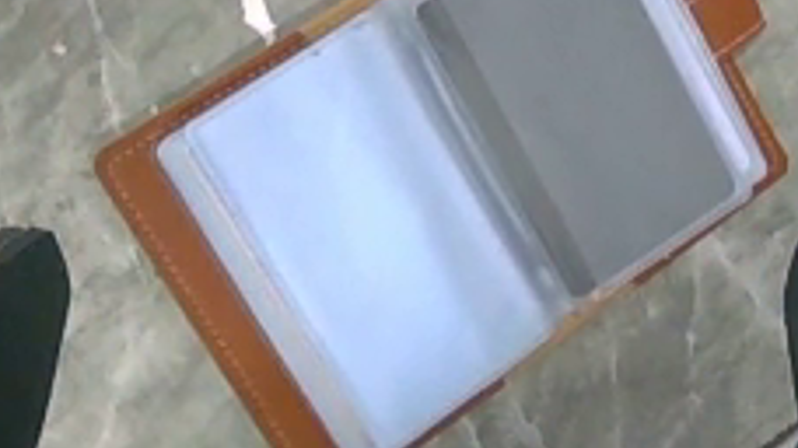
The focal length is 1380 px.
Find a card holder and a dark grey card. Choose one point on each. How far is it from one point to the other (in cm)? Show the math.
Card holder: at (404, 197), depth: about 33.1 cm
Dark grey card: at (544, 40), depth: about 34.3 cm
Gap across the image: about 5.1 cm
Depth gap = 34.3 - 33.1 = 1.2 cm
Straight-line distance = sqrt(gap across the image^2 + depth gap^2) = sqrt(5.1^2 + 1.2^2) = 5.2 cm
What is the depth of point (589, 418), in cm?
36.2
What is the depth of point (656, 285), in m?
0.371
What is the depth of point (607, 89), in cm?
34.9
